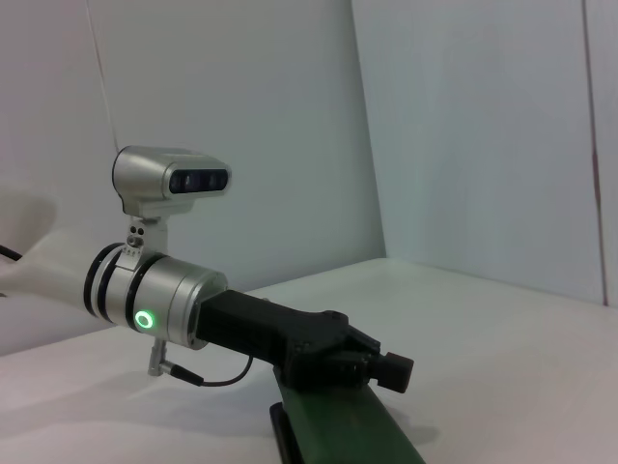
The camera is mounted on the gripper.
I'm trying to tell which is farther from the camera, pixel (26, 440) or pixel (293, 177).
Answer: pixel (293, 177)
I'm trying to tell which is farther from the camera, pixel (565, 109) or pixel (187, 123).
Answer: pixel (187, 123)
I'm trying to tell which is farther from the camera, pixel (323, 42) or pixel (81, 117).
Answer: pixel (323, 42)
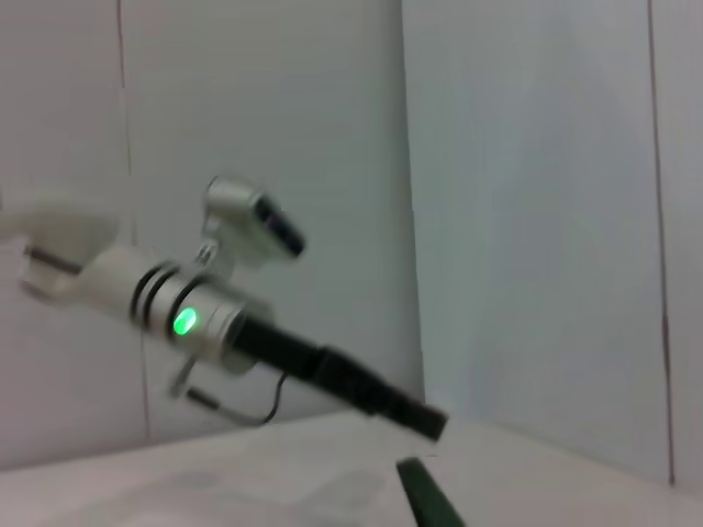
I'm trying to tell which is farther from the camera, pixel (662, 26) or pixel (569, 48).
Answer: pixel (569, 48)
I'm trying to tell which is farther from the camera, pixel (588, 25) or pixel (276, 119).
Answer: pixel (276, 119)
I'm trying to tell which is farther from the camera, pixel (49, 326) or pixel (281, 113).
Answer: pixel (281, 113)
